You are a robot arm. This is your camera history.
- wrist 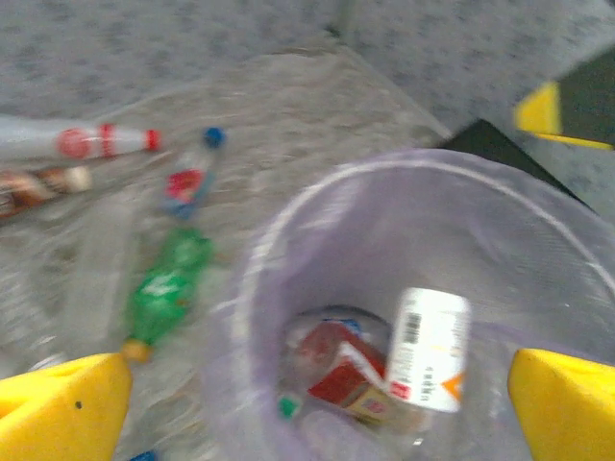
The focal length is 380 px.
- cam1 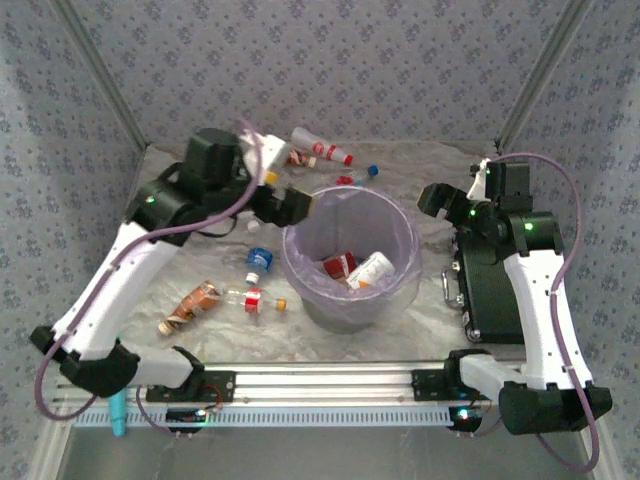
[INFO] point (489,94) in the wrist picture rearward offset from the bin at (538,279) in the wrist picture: 40.6 centimetres
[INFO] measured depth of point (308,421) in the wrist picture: 42.3 centimetres
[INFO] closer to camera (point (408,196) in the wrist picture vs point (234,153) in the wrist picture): Point (408,196) in the wrist picture
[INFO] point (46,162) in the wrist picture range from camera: 51.5 centimetres
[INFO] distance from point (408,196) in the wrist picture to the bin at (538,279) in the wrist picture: 12.4 centimetres
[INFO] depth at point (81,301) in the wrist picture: 39.3 centimetres
